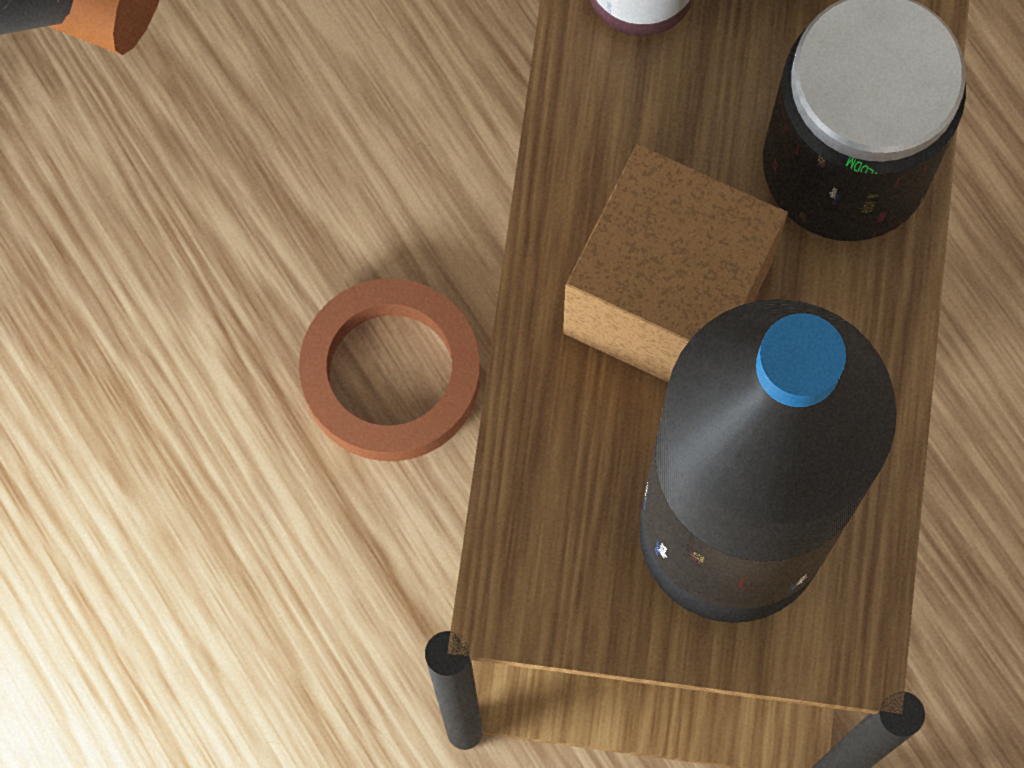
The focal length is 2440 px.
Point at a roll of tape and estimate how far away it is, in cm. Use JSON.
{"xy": [360, 311], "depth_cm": 148.2}
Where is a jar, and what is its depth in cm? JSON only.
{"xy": [863, 117], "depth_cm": 107.7}
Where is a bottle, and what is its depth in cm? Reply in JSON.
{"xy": [762, 456], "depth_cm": 89.3}
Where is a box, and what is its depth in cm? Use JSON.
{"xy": [667, 261], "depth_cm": 110.4}
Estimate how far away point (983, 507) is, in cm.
147.3
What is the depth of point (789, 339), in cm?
85.5
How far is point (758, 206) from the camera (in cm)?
111.0
